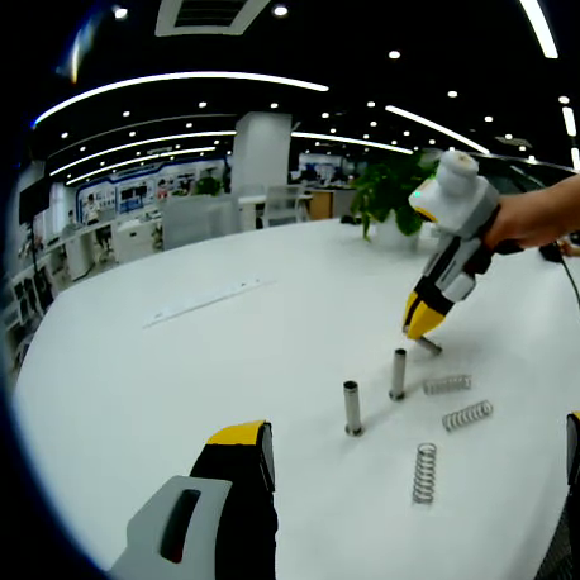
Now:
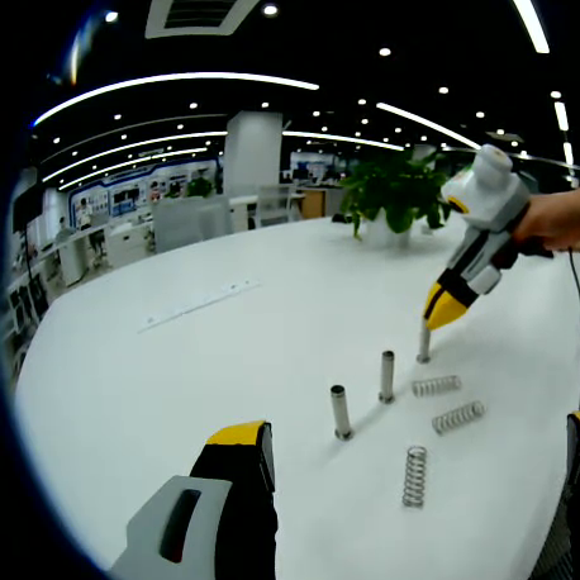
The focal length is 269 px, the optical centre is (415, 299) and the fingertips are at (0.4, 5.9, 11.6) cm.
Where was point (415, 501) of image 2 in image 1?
[425, 498]
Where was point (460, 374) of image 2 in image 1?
[470, 373]
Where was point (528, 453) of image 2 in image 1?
[536, 453]
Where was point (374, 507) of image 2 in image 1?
[382, 504]
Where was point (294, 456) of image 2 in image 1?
[303, 452]
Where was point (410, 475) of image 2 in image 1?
[420, 472]
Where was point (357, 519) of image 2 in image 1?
[366, 516]
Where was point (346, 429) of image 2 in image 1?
[356, 426]
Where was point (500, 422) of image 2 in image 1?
[509, 421]
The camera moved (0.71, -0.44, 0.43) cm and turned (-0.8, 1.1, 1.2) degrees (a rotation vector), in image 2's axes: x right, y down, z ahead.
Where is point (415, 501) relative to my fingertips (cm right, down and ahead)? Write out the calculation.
Match in image 1: (425, 498)
Lens distortion: too large to triangulate
Depth by eye ≈ 16.3 cm
Right of the camera ≈ 0.0 cm
Down from the camera ≈ 15.5 cm
Offset = (right, down, depth) − fingertips = (0.0, 15.5, 16.3) − (0.4, 5.9, 11.6) = (-0.4, 9.6, 4.7) cm
Between the fingers? no
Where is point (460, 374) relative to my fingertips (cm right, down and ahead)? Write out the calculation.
Match in image 1: (470, 373)
Lens distortion: small
With the camera's turn undone = (470, 373) rotated by (0.8, -1.1, -1.2) degrees = (466, 368)
Shift in x = 466 − 460 = 6 px, too small to triangulate
Depth by eye ≈ 31.4 cm
Right of the camera ≈ 5.5 cm
Down from the camera ≈ 9.1 cm
Offset = (right, down, depth) − fingertips = (5.5, 9.1, 31.4) − (0.4, 5.9, 11.6) = (5.1, 3.2, 19.8) cm
Between the fingers? no
